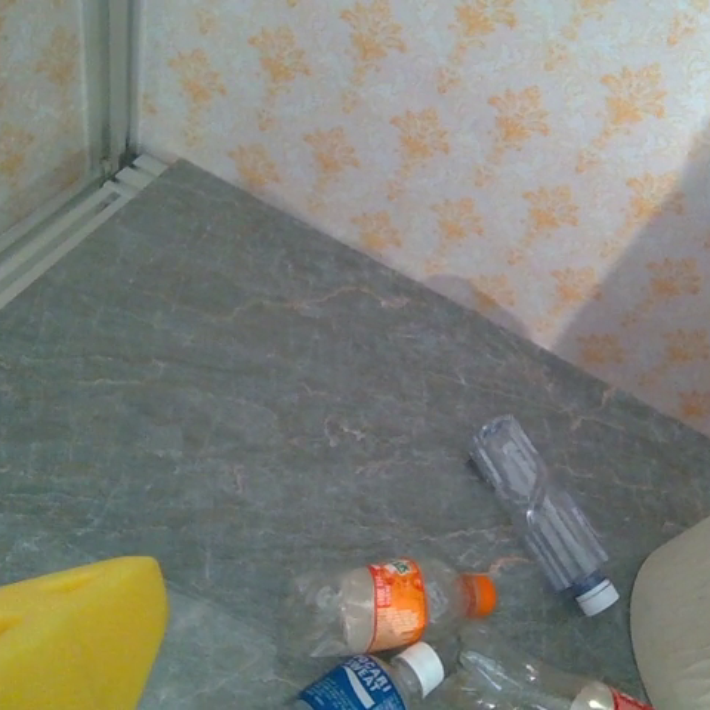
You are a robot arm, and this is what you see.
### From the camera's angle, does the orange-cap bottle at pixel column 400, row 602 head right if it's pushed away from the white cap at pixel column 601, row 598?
no

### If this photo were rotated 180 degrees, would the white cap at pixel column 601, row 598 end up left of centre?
yes

